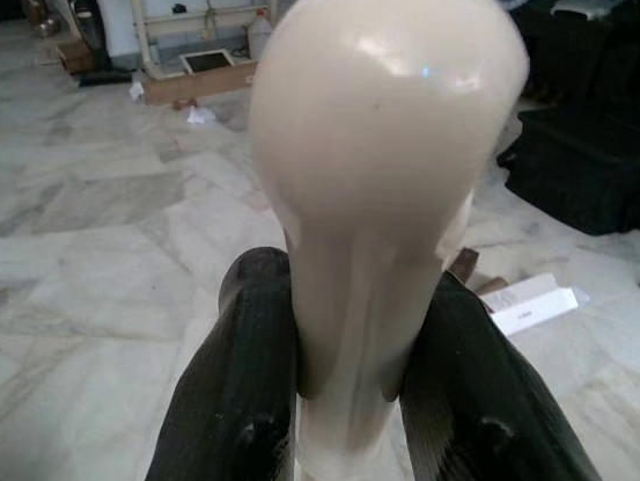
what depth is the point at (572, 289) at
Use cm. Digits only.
113.0
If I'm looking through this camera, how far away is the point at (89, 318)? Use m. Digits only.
1.060
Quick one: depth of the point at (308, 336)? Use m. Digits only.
0.072
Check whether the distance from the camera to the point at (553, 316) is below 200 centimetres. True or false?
true
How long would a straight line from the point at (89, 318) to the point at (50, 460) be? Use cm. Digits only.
32.2
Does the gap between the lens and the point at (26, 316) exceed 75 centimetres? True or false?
true
